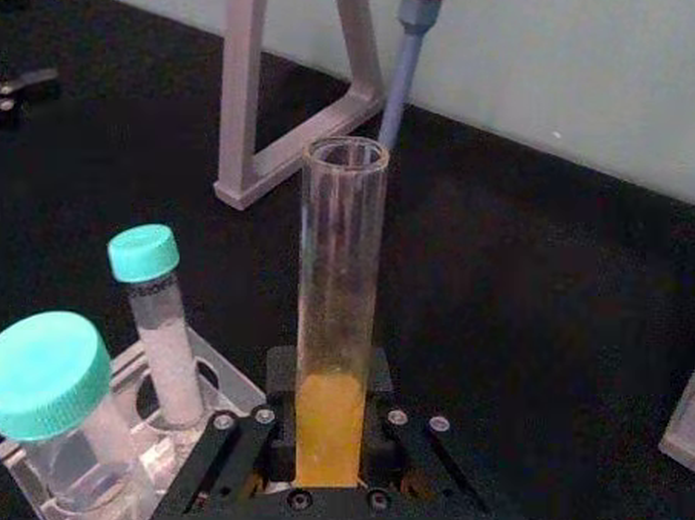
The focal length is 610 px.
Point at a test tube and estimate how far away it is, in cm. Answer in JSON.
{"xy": [344, 174], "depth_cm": 11.0}
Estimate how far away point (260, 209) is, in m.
0.397
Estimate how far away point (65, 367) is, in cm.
16.0
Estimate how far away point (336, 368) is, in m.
0.129
